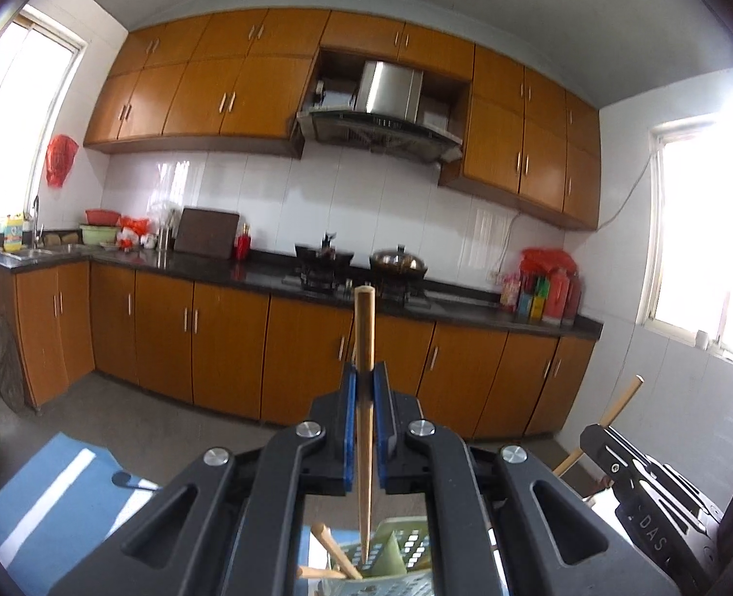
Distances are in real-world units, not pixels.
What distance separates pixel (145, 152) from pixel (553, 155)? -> They're about 278 cm apart.
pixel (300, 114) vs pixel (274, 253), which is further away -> Pixel (274, 253) is more distant.
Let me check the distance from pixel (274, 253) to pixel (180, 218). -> Around 70 cm.
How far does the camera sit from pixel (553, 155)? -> It's roughly 144 cm from the lens.
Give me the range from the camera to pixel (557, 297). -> Pixel (557, 297) sits about 158 cm away.
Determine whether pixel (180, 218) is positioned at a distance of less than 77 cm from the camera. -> no
